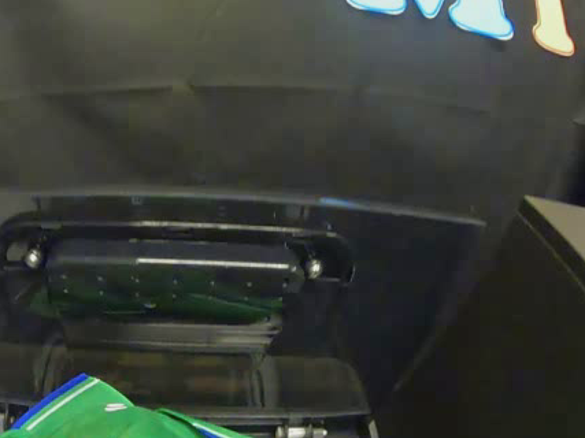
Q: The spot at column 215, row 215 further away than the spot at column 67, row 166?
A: No
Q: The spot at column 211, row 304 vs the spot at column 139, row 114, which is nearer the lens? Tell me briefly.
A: Going with the spot at column 211, row 304.
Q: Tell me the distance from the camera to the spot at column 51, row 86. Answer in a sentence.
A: I'd say 22.3 inches.
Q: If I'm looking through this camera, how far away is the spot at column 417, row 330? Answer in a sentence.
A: The spot at column 417, row 330 sits about 12.2 inches away.
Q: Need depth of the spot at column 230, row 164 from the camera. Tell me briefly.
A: Approximately 30.1 inches.
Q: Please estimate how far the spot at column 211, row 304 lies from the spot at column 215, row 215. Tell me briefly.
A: About 2.4 inches.
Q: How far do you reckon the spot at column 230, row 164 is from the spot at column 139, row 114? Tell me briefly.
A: Estimated: 7.3 inches.
